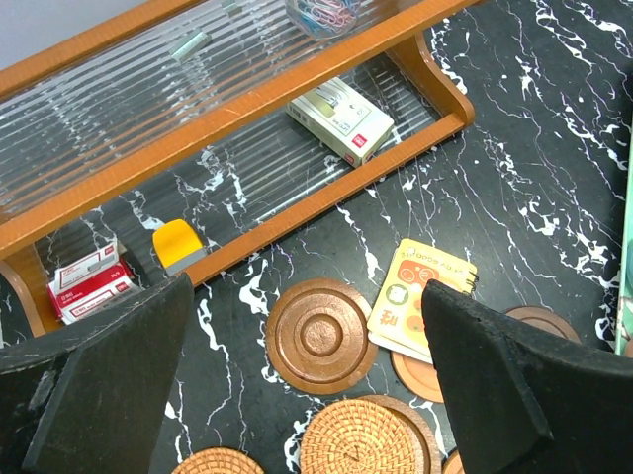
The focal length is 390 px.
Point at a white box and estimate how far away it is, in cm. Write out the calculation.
Position in the image: (332, 111)
Opposite edges: (322, 140), (359, 94)
Size in the image = √((359 - 322)² + (140 - 94)²) = 59 px
Real size ≈ 6.2 cm
Distance = focal length × real size / size in the image = 390 × 6.2 / 59 = 41.0 cm
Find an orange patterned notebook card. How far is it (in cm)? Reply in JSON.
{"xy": [397, 323], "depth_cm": 36.0}
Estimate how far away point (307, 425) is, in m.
0.357
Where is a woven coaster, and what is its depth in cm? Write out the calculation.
Position in the image: (354, 436)
Opposite edges: (304, 436), (410, 436)
Size in the image = 410 - 304 = 106 px
Real size ≈ 9.3 cm
Distance = focal length × real size / size in the image = 390 × 9.3 / 106 = 34.2 cm
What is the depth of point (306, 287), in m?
0.386
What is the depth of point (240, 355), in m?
0.378
